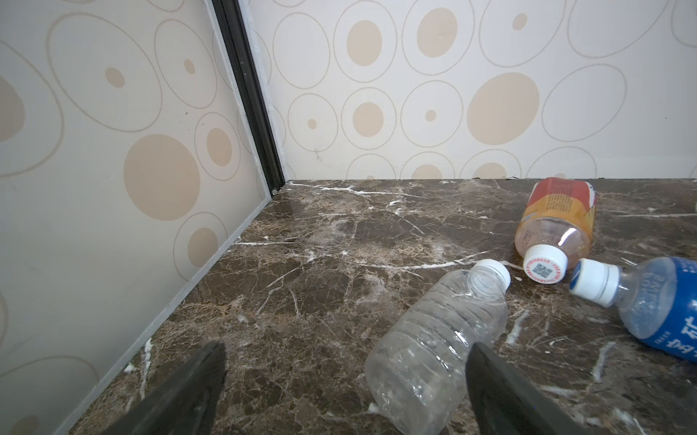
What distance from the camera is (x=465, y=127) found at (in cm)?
42.9

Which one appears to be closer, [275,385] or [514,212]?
[275,385]

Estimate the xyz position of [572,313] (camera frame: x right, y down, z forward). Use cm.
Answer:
(19.8, 7.9, 21.2)

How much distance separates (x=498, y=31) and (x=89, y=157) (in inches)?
20.92

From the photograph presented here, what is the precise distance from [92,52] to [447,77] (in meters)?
0.452

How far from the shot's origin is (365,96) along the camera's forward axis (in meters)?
0.440

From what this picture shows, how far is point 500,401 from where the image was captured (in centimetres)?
7.5

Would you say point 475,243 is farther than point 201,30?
No

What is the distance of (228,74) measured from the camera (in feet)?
1.399

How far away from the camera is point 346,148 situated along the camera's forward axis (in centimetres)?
49.5

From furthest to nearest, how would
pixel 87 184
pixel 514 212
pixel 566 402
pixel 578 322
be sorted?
pixel 514 212 → pixel 87 184 → pixel 578 322 → pixel 566 402

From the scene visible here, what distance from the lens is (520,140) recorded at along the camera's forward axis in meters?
0.421

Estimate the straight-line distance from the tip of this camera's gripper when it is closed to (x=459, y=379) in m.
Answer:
0.092

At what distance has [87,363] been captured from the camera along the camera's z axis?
24.1 centimetres

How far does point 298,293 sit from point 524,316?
0.712 ft

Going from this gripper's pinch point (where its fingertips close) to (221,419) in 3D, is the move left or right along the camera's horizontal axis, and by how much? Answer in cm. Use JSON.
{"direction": "left", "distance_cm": 9.1}

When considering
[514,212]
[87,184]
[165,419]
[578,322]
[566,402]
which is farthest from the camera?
[514,212]

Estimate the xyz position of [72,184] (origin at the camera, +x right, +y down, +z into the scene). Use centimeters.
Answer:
(-26.0, -3.0, 23.2)

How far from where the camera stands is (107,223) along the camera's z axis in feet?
0.848

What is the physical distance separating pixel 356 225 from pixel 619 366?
0.891 ft

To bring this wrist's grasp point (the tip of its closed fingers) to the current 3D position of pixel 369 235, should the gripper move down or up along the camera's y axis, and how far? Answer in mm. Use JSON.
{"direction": "up", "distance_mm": 28}

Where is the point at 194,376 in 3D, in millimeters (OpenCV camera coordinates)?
(-47, 46, 75)

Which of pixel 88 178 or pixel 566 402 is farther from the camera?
pixel 88 178

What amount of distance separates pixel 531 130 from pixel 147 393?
588 mm

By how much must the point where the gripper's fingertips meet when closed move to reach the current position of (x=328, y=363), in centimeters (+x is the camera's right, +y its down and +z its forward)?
(-1.4, 6.4, 11.0)

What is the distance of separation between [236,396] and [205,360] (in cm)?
14.6

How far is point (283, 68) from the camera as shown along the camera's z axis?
44.4 centimetres
